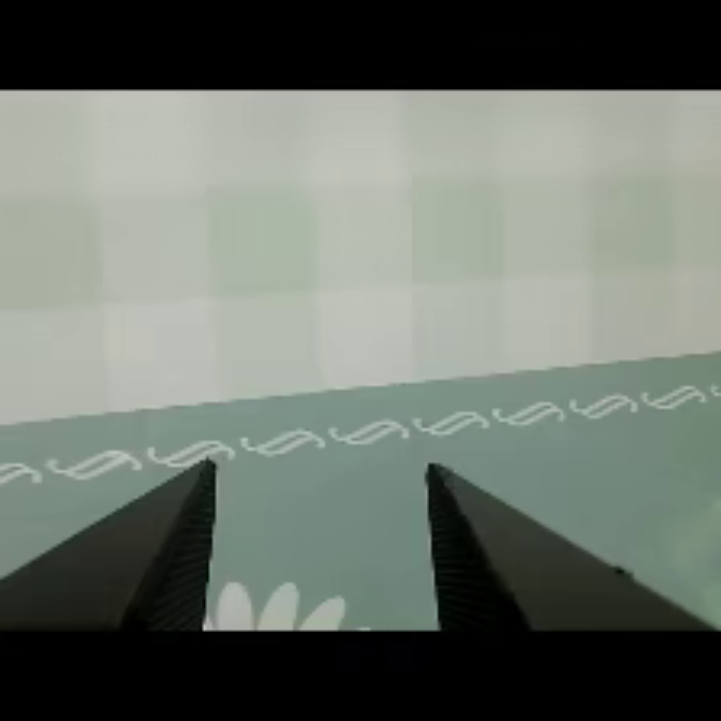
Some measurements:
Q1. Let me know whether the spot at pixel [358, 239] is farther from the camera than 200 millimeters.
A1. Yes.

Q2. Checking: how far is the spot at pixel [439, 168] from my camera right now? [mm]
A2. About 297 millimeters.

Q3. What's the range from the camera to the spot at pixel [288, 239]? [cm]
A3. About 28.5 centimeters.

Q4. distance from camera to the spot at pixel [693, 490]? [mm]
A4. About 342 millimeters.

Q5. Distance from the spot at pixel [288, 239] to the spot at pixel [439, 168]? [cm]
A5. About 6.6 centimeters.

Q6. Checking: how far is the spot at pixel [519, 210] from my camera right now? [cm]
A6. About 30.7 centimeters.

